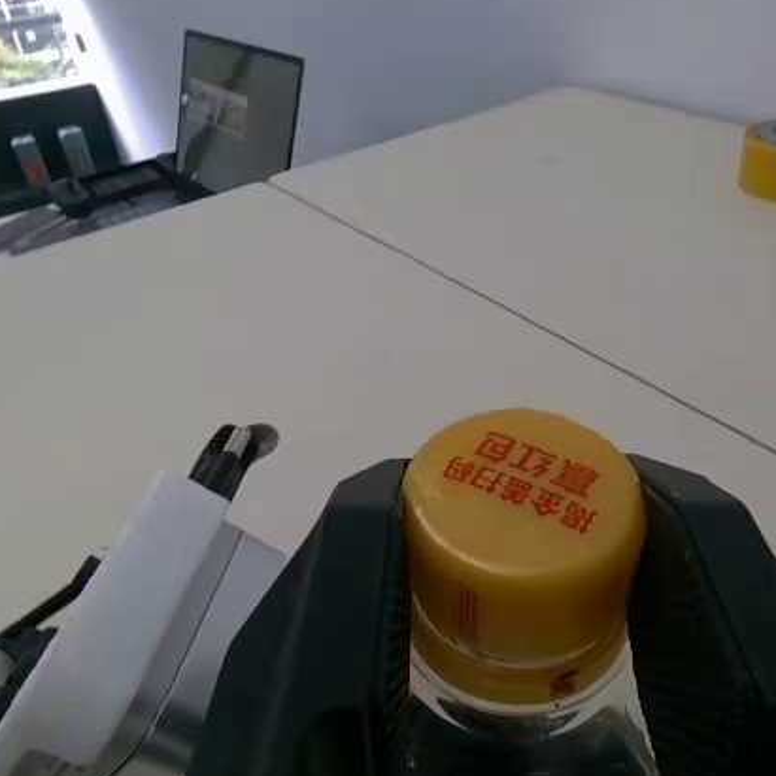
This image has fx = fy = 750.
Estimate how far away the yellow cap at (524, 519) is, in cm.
8.7
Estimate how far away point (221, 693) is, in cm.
6.1
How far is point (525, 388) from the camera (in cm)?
37.3
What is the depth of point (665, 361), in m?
0.383
